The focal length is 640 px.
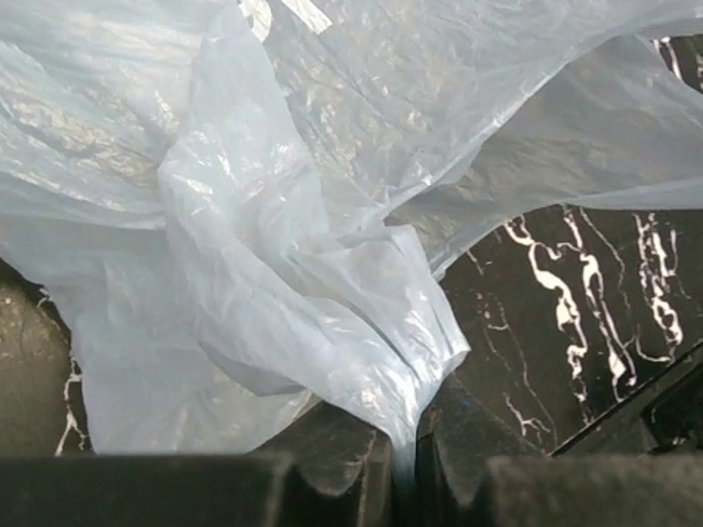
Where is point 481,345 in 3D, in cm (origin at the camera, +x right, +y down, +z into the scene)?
(8.5, 5.3, 41.0)

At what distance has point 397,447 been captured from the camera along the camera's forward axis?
0.09 meters

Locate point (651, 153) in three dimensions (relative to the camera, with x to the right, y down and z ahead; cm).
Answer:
(11.6, -4.3, 23.7)

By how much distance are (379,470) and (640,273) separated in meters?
0.47

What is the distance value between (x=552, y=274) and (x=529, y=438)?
0.391ft

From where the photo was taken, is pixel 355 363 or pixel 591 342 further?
pixel 591 342

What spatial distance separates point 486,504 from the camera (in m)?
0.04

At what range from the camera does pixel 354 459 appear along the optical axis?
0.253 feet

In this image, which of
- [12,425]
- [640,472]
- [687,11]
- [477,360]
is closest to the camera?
[640,472]

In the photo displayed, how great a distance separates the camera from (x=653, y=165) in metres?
0.24

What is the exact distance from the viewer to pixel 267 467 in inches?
1.50

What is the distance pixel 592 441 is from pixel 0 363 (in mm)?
364

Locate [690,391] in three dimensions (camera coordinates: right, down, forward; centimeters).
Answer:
(27.0, 10.2, 48.1)

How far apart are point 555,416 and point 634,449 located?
0.266ft

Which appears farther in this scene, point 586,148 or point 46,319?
point 46,319

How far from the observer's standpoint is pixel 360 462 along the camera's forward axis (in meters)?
0.07

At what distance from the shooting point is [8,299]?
0.30 meters

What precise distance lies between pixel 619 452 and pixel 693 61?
0.40 m

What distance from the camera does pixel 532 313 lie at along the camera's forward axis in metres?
0.44

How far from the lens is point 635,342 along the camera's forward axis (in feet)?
1.56

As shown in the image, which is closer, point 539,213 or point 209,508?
point 209,508

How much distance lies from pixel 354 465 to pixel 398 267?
0.170ft

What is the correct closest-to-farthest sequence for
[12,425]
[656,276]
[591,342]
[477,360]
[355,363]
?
[355,363]
[12,425]
[477,360]
[591,342]
[656,276]
